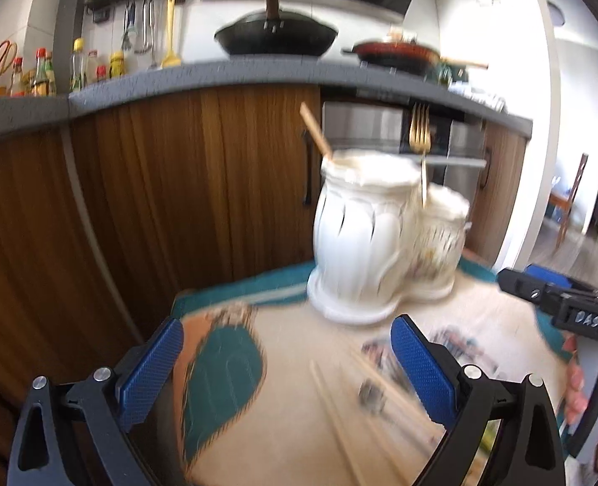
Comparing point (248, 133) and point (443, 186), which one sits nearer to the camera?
point (248, 133)

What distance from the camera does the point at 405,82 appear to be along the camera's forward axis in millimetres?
437

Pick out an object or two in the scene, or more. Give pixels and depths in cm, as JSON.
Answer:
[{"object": "wooden chopstick", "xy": [316, 132], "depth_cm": 19.9}, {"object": "white ceramic double-pot utensil holder", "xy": [372, 233], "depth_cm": 18.8}, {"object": "wok", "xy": [276, 36], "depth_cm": 48.8}, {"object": "gold fork", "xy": [420, 141], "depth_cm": 28.1}]

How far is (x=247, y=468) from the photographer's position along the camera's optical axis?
0.407ft

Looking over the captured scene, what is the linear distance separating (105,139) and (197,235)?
259mm

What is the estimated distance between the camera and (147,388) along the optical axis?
0.066m

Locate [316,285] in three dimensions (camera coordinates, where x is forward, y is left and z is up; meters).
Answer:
(0.272, -0.018, -0.045)

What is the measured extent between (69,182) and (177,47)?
2.339 ft

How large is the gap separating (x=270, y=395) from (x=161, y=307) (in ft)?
1.456

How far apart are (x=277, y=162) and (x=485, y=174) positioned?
72.9 centimetres

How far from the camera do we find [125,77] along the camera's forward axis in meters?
0.270

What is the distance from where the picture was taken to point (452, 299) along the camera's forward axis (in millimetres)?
276

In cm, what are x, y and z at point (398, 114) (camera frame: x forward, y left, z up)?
(50.0, -22.7, 28.9)

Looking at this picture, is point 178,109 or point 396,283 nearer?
point 396,283

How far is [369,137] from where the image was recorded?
0.505m

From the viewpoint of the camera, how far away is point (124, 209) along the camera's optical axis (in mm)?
394

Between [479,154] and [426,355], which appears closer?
[426,355]

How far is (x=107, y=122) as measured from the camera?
311mm
